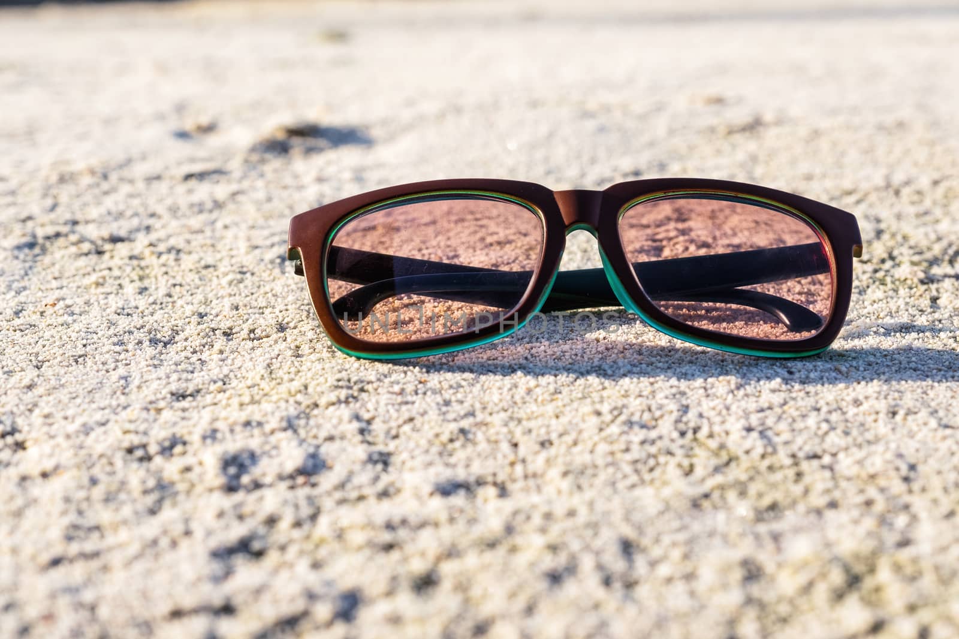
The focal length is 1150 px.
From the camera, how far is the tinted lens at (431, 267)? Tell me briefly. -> The tinted lens at (431, 267) sits about 30.3 cm away.
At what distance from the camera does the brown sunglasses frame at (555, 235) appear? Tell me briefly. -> 28.5 cm or so.
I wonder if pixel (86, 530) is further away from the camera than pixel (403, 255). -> Nope.
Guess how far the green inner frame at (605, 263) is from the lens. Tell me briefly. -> Approximately 28.5 cm.
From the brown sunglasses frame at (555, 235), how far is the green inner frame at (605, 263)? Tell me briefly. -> Around 1.4 cm.
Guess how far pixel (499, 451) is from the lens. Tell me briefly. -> It's 24.1 cm away.
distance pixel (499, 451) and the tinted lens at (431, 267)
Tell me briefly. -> It's about 7.6 cm.
